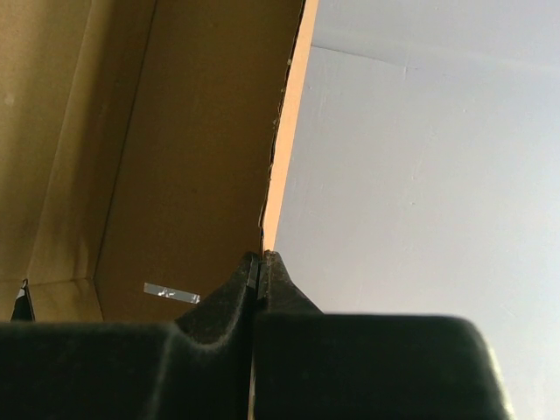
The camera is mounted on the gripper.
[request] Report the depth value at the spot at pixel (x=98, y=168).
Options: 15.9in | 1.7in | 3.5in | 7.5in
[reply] 7.5in
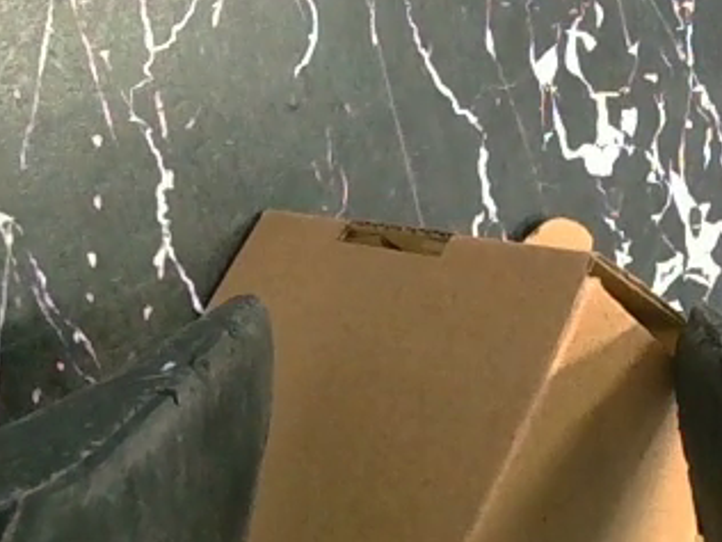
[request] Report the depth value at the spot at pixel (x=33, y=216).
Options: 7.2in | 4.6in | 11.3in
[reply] 7.2in
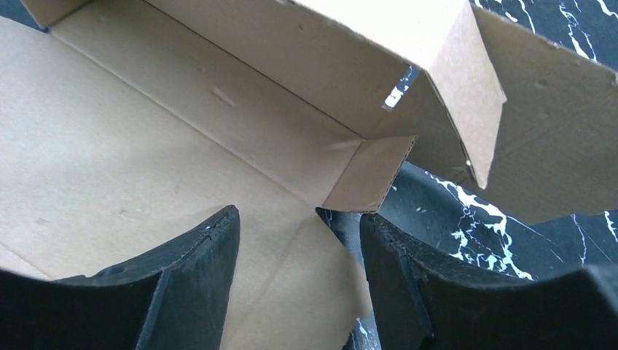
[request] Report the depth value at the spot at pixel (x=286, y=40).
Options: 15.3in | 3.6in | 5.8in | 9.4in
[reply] 5.8in
